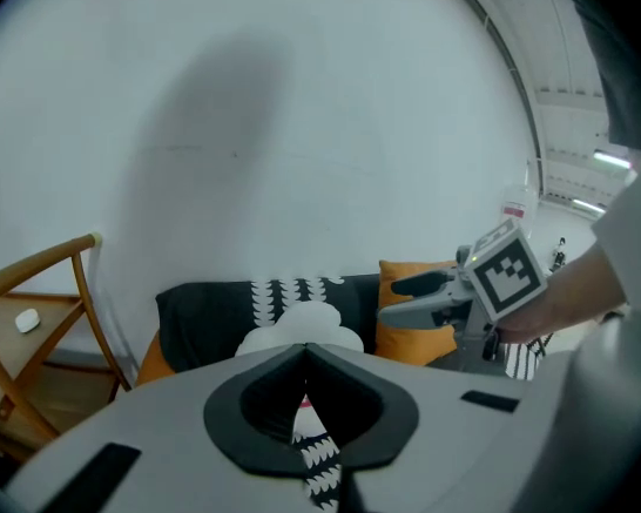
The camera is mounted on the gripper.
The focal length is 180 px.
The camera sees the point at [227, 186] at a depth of 0.315 m.
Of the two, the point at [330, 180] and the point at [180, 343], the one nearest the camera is the point at [180, 343].
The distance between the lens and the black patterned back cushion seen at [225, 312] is 0.331 m.
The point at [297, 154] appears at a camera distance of 0.353 m.
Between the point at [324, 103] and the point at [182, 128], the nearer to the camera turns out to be the point at [182, 128].
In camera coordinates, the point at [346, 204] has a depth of 0.444 m.
